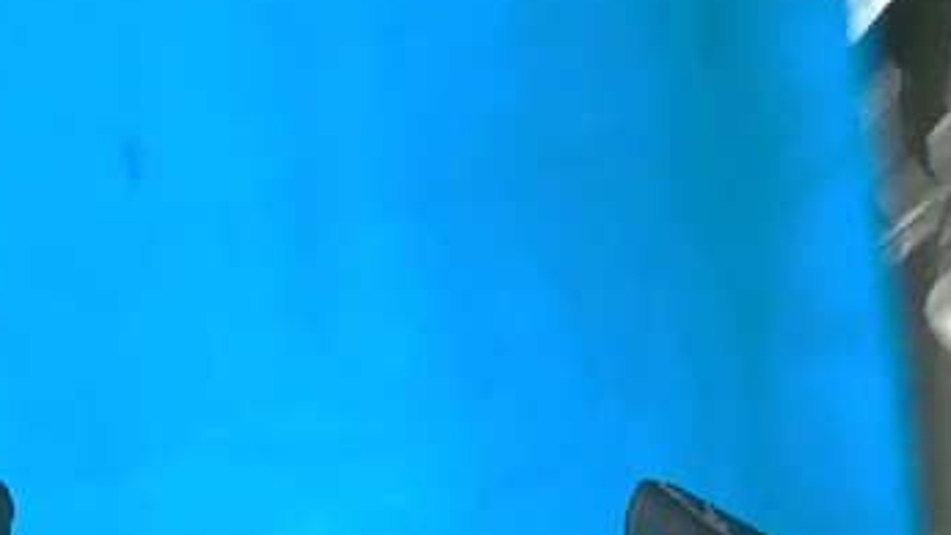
fingertips → the cloth at (318, 191)	24.5 centimeters
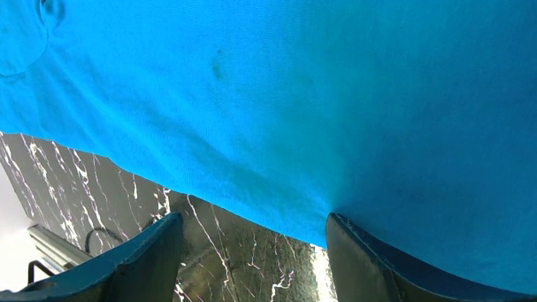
fingertips → the blue cloth at (263, 84)	5.9 centimeters
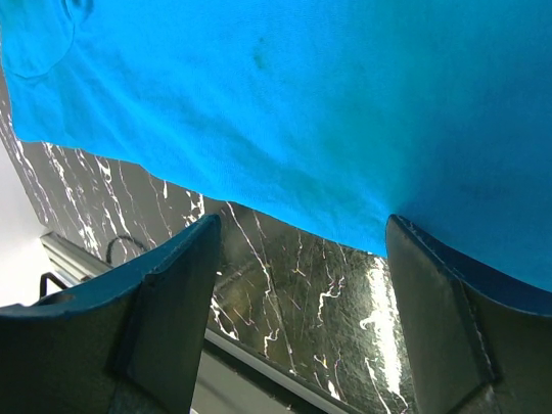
fingertips → the blue cloth at (384, 56)	6.6 centimeters
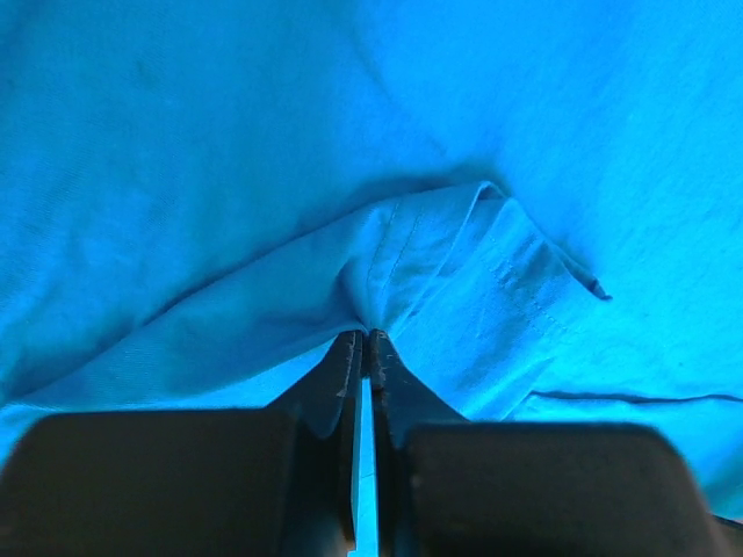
fingertips → the blue shirt at (441, 248)	3.9 centimeters
